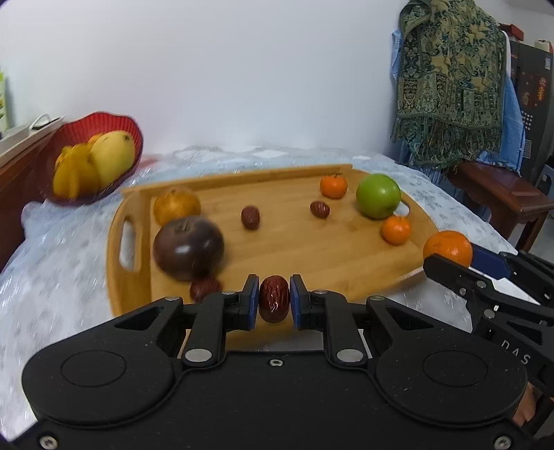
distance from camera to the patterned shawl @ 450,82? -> about 0.563 meters
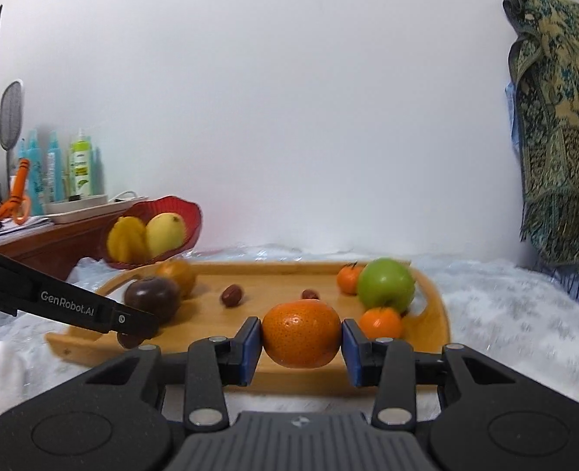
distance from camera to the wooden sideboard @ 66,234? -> about 0.508 meters
